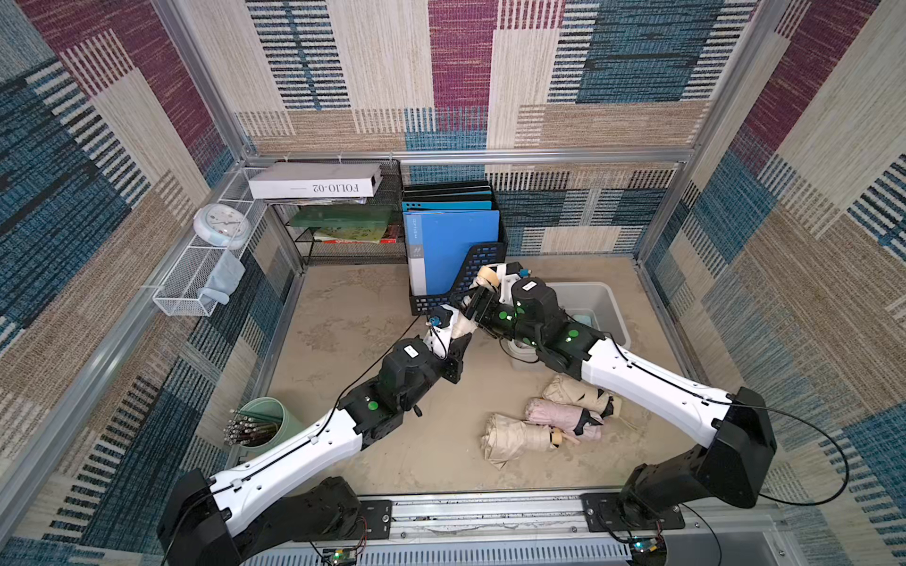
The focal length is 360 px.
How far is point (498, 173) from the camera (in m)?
1.027
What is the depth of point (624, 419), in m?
0.865
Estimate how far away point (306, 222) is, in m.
0.946
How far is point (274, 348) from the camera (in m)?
1.080
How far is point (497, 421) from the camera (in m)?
0.819
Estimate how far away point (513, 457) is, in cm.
80.3
